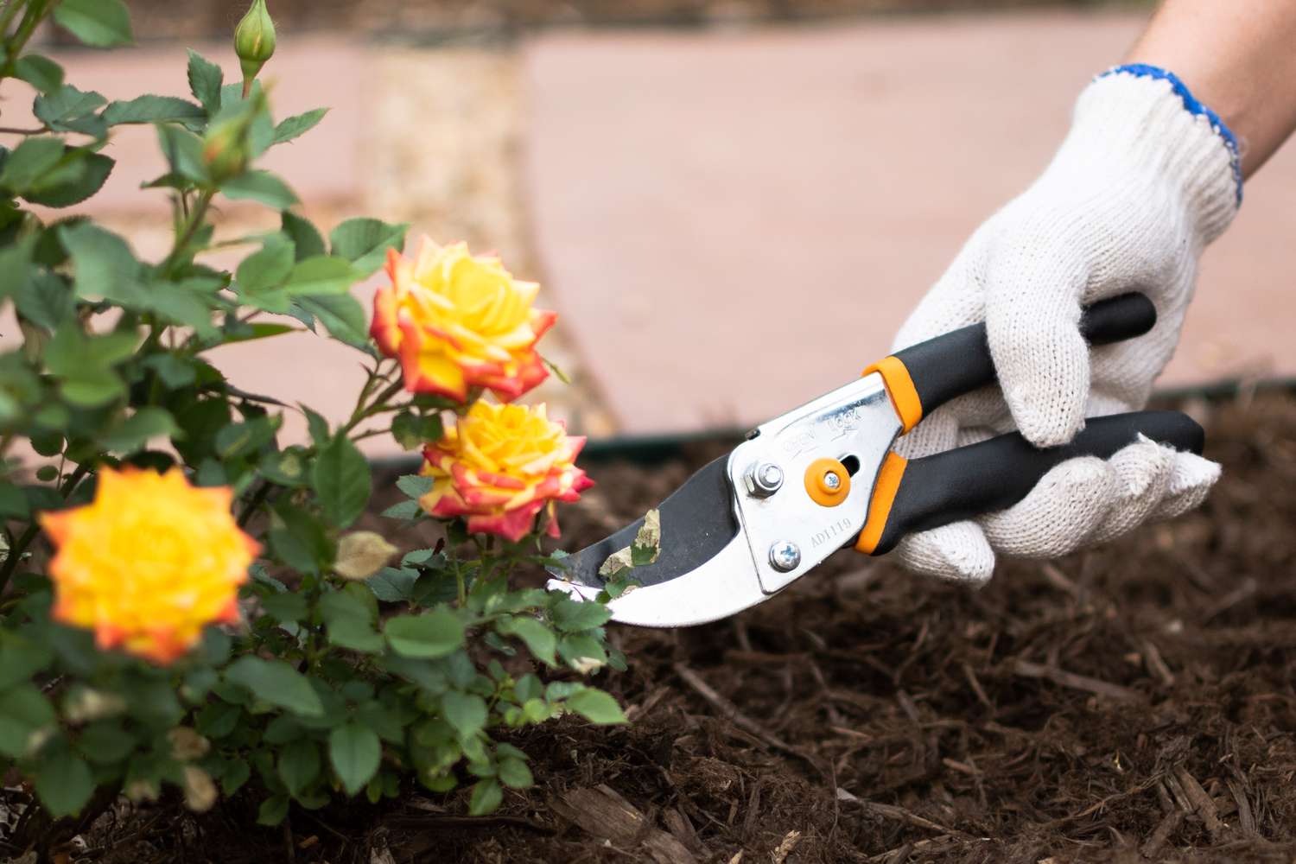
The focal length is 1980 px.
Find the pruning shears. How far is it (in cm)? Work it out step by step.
Position in the image: (850, 480)
Opposite edges: (549, 584), (1151, 326)
Size in the image = √((1151 - 549)² + (584 - 326)²) = 655 px
Physical size ≈ 20.0 cm
Depth = focal length · physical size / size in the image = 1980 · 20.0 / 655 = 60.5 cm
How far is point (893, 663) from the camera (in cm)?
69.9
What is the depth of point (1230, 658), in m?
0.692
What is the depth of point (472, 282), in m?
0.495
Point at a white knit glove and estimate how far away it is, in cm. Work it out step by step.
Position in the image: (1038, 300)
Opposite edges: (980, 583), (1159, 70)
Size in the image = √((1159 - 980)² + (583 - 70)²) = 543 px
Physical size ≈ 17.9 cm
Depth = focal length · physical size / size in the image = 1980 · 17.9 / 543 = 65.3 cm
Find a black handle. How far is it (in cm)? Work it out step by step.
Position in the image: (1013, 470)
Opposite edges: (888, 511), (1191, 419)
Size in the image = √((1191 - 888)² + (511 - 419)²) = 317 px
Physical size ≈ 10.1 cm
Depth = focal length · physical size / size in the image = 1980 · 10.1 / 317 = 63.1 cm
